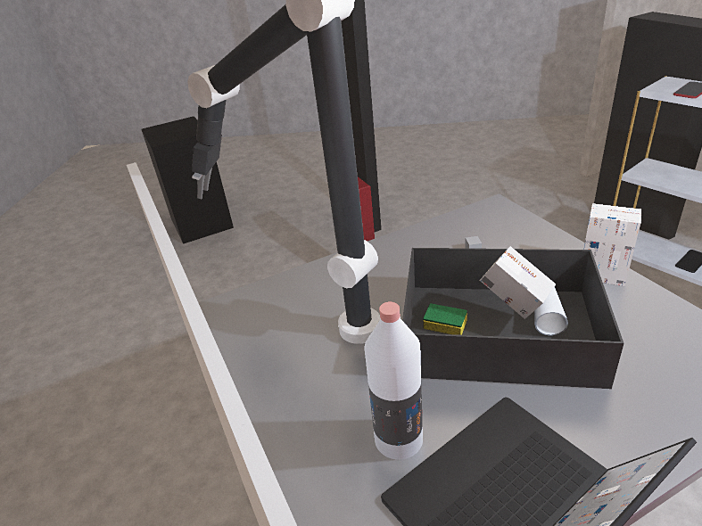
true distance the point at (x=390, y=277) to the cup at (x=550, y=320): 40.7cm.
depth to the sponge at (x=445, y=319): 117.1cm.
the point at (x=390, y=277) observed depth: 137.5cm.
the box at (x=613, y=240) observed depth: 120.6cm.
the cup at (x=550, y=320) depth (from camera): 116.6cm.
